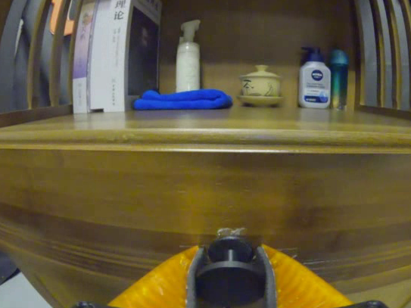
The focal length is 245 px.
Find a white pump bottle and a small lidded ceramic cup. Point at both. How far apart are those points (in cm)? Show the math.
White pump bottle: pixel (188, 60), depth ≈ 41.2 cm
Small lidded ceramic cup: pixel (260, 83), depth ≈ 39.4 cm
Offset in the image plane ≈ 14.3 cm
Depth offset = 41.2 − 39.4 = 1.8 cm
Distance = √(offset in the image plane² + depth offset²) = √(14.3² + 1.8²) = 14.4 cm
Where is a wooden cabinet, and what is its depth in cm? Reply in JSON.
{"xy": [238, 191], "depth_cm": 13.3}
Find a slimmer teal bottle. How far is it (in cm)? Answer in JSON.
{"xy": [339, 75], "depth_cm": 44.1}
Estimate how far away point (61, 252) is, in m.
0.145
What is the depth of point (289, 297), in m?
0.082
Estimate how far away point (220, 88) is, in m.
0.473
